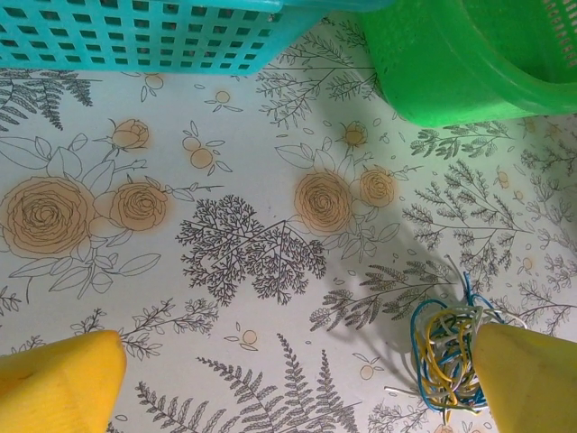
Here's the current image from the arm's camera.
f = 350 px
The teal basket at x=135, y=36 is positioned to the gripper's left.
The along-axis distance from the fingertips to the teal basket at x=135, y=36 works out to 4.0 inches.
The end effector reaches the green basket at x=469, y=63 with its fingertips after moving 3.1 inches right, 2.6 inches up and 4.0 inches forward.
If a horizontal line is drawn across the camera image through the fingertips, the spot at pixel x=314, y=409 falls below it.
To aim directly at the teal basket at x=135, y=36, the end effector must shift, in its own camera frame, up.
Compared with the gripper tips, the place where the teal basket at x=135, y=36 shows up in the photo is higher.
